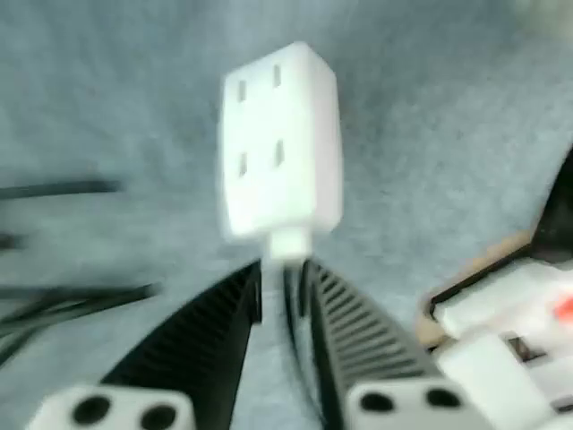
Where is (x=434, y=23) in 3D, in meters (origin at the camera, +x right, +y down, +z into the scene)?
(0.046, -0.060, 0.127)

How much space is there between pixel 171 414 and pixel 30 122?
9.6cm

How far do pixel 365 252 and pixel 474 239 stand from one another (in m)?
0.055

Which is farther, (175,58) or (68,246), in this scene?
(68,246)

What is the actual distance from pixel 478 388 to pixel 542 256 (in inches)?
2.88

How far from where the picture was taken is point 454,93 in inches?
5.65

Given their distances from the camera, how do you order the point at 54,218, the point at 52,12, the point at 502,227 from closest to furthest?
the point at 52,12, the point at 54,218, the point at 502,227

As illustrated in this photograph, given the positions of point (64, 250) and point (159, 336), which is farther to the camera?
point (64, 250)

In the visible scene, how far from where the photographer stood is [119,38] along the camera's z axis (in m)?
0.112

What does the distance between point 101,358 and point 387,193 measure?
15.0 cm

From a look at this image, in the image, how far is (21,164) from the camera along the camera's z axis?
0.127m

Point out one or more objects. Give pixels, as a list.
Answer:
- white four-slot outlet socket [280, 143]

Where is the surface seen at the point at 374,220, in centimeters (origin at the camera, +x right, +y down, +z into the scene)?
(3.8, 0.2, 17.3)

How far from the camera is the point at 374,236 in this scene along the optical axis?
0.179 meters

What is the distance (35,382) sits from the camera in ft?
0.621

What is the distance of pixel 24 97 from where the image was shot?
11.6 centimetres

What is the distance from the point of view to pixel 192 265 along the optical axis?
0.166 metres

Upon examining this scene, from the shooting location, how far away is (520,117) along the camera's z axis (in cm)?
15.6
